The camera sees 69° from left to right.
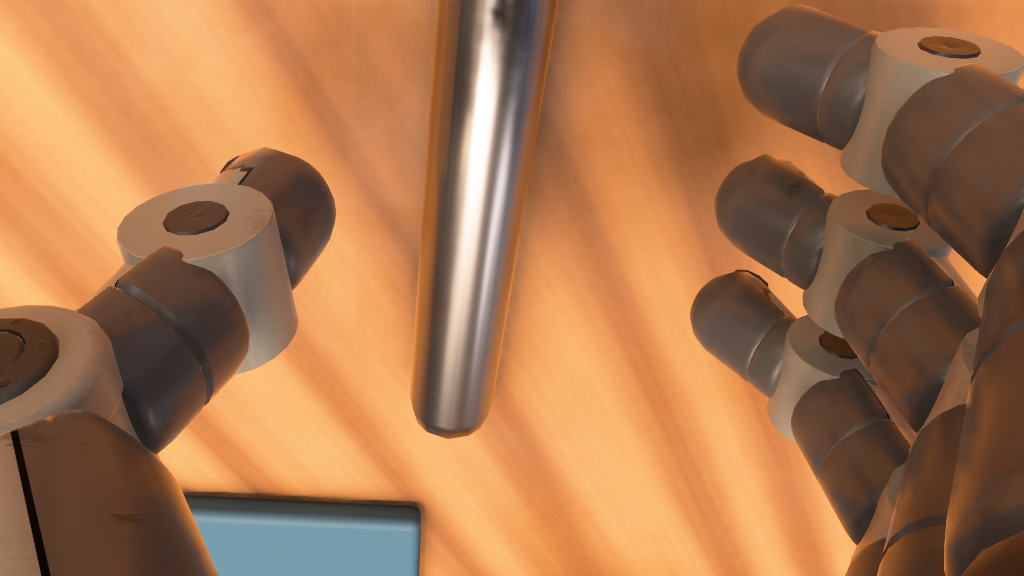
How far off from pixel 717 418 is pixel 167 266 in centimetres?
21.5

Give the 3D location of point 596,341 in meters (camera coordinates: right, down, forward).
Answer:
(0.029, 0.018, 0.255)

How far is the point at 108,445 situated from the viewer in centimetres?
8.9

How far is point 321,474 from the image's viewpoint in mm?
295

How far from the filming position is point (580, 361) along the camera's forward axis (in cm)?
26.0

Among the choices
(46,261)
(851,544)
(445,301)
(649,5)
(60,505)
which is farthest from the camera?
(851,544)

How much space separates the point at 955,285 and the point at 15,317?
0.142m

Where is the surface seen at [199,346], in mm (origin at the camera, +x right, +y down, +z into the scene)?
(-48, 9, 114)

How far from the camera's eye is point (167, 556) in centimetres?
7.9

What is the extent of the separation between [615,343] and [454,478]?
9.2cm

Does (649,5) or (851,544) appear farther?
(851,544)

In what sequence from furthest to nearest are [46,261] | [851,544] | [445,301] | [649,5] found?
[851,544], [46,261], [445,301], [649,5]

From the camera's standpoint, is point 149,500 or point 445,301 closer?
point 149,500

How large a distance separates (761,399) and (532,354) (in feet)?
0.287

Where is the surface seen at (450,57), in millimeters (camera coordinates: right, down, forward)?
(-14, -53, 171)

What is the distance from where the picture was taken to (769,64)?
5.16 inches

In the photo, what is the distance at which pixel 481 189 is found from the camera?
18.7 cm

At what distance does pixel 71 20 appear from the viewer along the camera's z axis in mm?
188

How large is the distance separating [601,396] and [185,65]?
0.171 m

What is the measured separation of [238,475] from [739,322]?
216 millimetres

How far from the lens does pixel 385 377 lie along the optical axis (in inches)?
10.38

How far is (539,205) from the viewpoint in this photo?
8.75 inches

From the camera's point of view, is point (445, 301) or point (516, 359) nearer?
point (445, 301)
